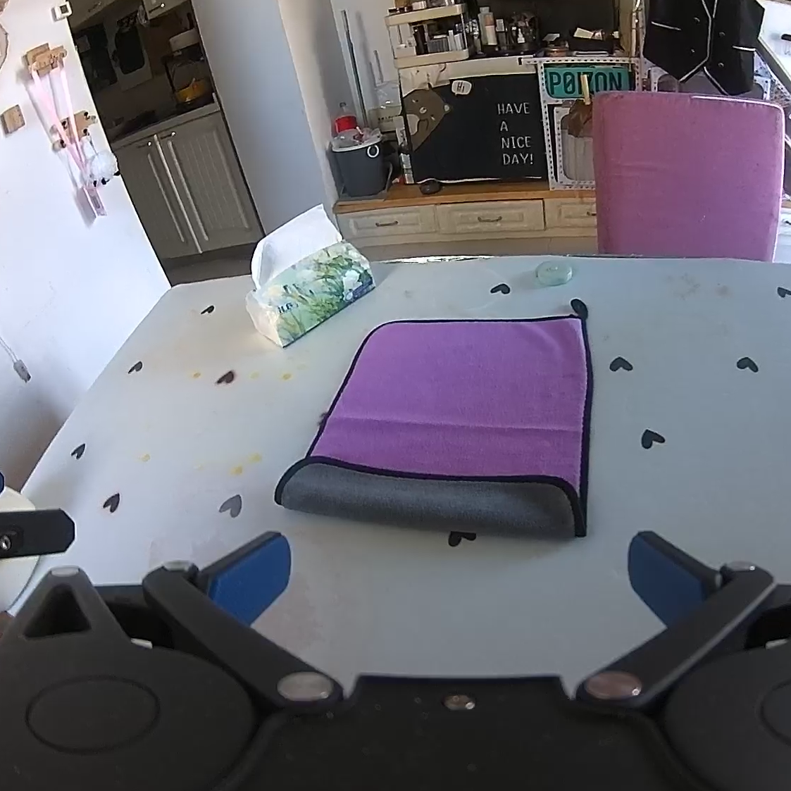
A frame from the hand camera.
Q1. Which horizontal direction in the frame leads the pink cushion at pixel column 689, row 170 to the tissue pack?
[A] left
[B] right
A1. [A] left

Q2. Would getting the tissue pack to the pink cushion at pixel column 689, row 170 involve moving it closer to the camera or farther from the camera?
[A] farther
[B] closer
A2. [A] farther

